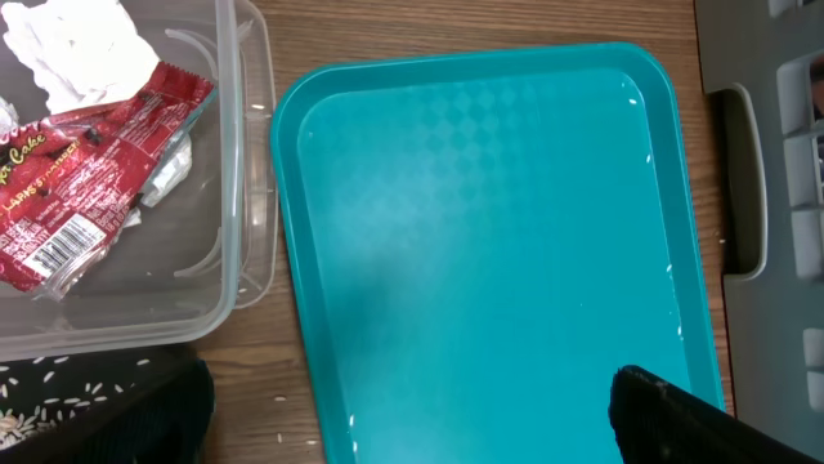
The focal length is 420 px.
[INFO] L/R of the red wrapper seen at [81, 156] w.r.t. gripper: Left
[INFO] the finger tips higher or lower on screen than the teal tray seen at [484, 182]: Lower
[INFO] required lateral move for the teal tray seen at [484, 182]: Right
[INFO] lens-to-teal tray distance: 30 centimeters
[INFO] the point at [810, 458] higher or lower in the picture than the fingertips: Lower
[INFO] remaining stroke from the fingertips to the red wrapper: 13 centimeters
